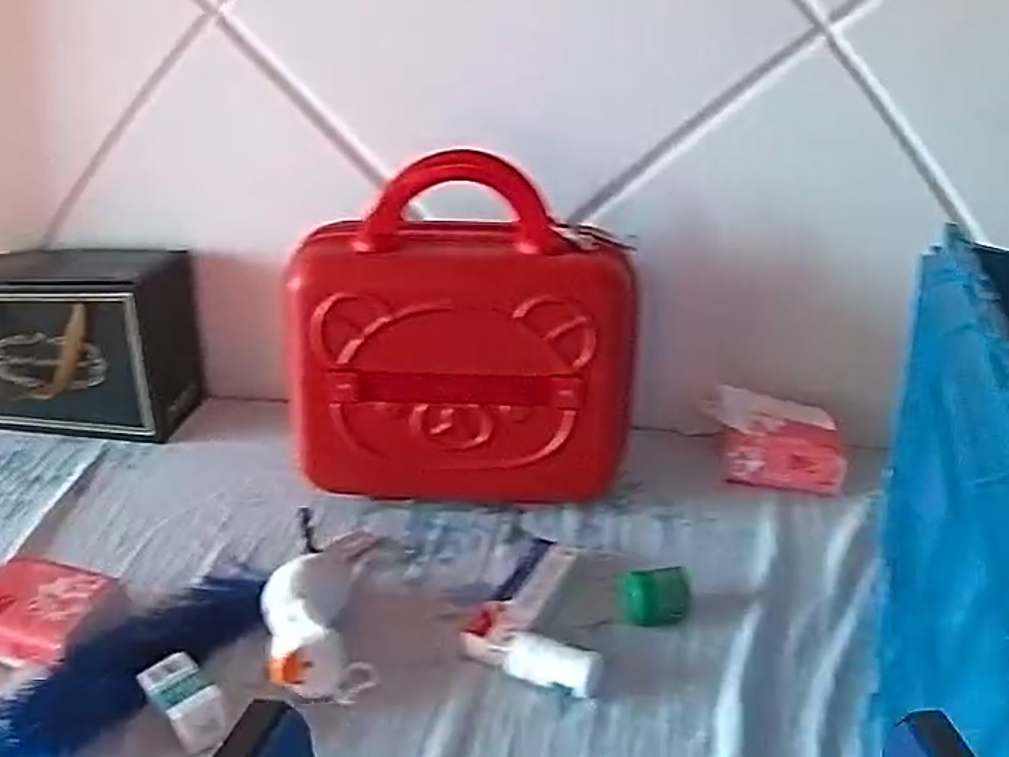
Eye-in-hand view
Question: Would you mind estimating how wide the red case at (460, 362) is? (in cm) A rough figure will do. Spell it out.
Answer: twenty-eight centimetres

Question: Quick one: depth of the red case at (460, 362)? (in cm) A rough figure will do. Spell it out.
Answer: seventy centimetres

